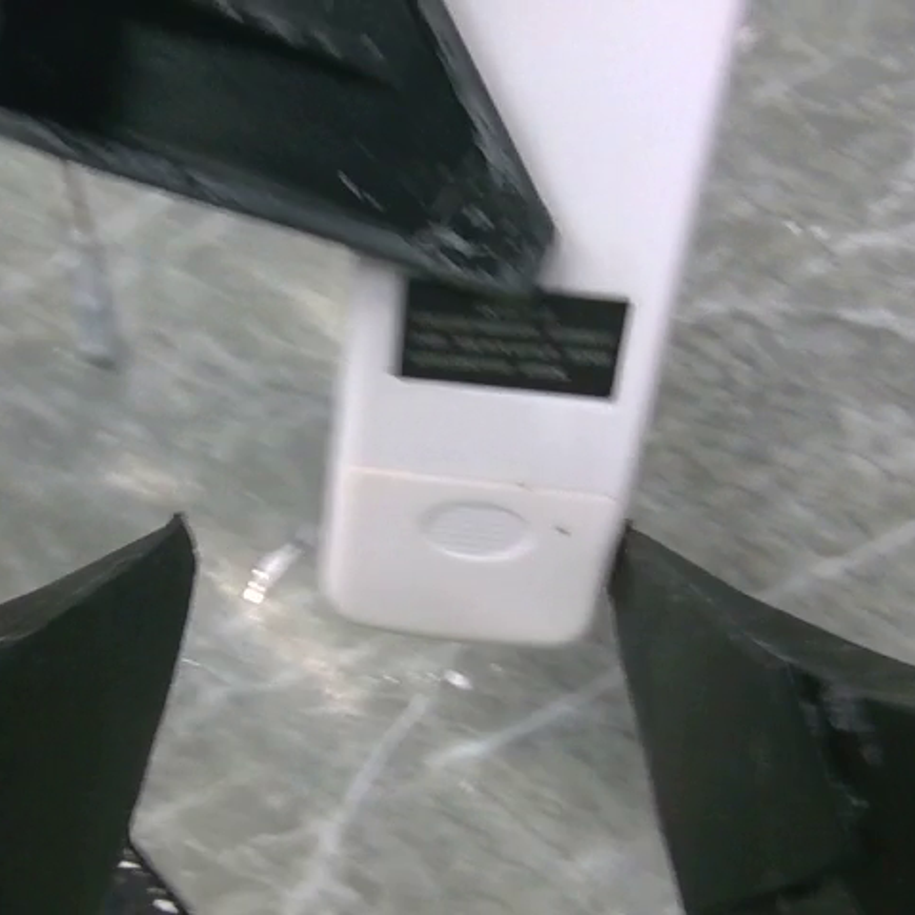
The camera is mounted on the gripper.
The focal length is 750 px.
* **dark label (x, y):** x=515, y=340
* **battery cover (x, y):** x=471, y=553
